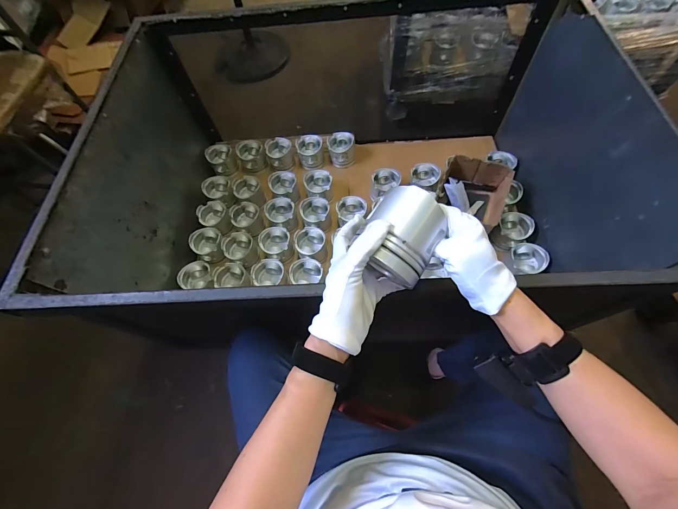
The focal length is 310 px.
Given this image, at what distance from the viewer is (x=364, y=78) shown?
5.118ft

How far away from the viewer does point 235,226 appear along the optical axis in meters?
1.015

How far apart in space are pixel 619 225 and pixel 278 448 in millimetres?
755

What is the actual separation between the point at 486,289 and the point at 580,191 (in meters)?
0.612

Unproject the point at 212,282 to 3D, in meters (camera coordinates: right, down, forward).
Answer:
(-0.360, 0.081, 0.886)

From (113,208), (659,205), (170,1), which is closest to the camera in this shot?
(659,205)

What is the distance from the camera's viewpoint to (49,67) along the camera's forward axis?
114.9 cm

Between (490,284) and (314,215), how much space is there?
2.432 feet

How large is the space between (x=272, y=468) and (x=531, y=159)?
1.020 meters

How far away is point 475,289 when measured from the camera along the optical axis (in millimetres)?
328

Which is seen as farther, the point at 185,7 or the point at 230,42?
the point at 185,7

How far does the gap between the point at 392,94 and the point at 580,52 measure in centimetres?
67.5

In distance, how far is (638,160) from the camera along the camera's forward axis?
58.6 centimetres

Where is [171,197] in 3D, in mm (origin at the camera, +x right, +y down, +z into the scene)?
(-495, -169, 922)

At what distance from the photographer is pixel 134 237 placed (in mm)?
746

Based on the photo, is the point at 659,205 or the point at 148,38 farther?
the point at 148,38

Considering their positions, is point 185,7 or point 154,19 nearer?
point 154,19

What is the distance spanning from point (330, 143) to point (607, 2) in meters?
1.045

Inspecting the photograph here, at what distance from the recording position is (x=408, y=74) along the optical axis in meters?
1.221

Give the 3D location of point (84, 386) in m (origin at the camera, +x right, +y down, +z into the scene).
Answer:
(-0.981, 0.508, 1.204)

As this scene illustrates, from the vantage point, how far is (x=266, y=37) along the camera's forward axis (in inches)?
67.41

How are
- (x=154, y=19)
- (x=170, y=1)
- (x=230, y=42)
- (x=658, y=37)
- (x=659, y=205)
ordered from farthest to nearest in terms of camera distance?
(x=170, y=1) → (x=230, y=42) → (x=658, y=37) → (x=154, y=19) → (x=659, y=205)

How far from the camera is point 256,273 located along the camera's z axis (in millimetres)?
894
